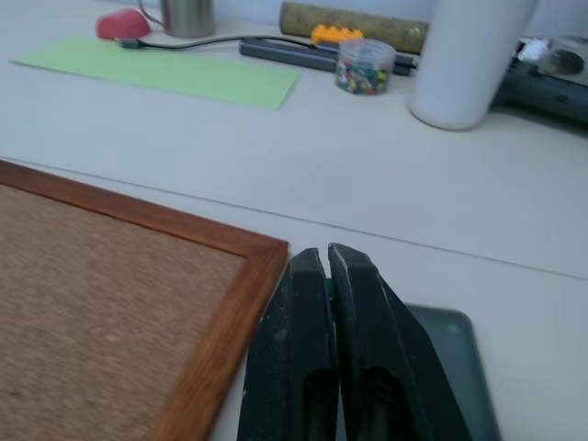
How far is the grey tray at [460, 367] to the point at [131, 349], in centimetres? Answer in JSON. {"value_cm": 14.4}
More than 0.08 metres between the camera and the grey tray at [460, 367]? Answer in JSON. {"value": true}
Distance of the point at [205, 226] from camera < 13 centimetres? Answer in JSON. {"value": false}
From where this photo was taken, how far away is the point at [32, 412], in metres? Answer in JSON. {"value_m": 0.130}
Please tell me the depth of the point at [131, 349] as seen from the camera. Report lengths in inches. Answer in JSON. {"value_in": 5.9}
